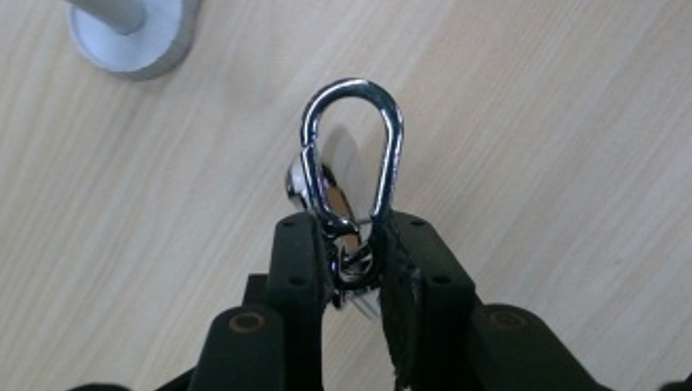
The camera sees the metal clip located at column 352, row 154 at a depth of 22.7 centimeters.
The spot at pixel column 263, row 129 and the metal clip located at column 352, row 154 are 4.6 centimeters apart.
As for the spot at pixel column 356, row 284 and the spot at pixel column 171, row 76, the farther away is the spot at pixel column 171, row 76.
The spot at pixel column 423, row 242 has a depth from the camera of 9.0 centimeters.
